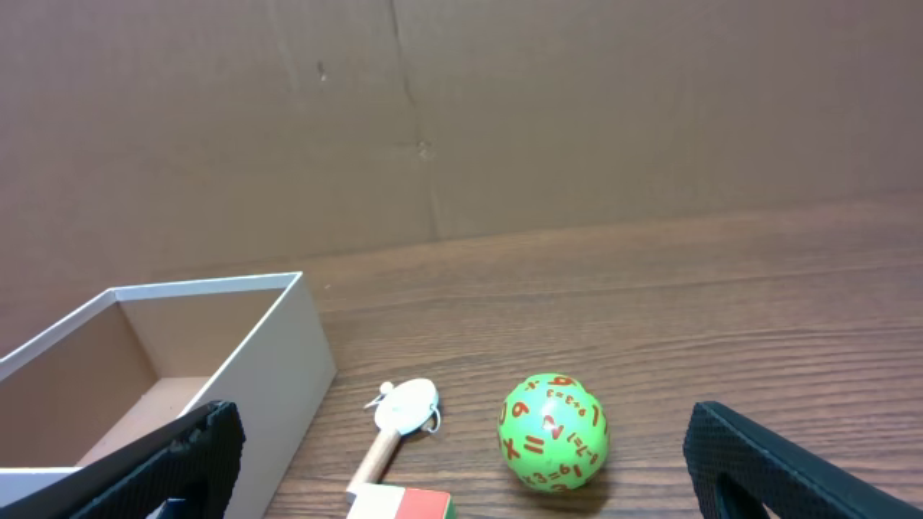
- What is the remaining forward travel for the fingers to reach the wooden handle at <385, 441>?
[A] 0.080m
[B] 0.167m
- [B] 0.167m
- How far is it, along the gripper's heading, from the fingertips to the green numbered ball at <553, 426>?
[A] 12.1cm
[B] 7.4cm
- [A] 12.1cm
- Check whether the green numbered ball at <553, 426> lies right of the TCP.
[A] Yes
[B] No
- [A] Yes
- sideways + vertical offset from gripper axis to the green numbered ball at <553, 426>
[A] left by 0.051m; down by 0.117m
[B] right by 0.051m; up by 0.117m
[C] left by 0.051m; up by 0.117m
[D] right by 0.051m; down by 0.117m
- [D] right by 0.051m; down by 0.117m
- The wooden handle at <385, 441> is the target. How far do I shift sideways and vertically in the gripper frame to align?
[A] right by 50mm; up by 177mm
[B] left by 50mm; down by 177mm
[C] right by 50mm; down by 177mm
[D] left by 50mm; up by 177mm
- [B] left by 50mm; down by 177mm
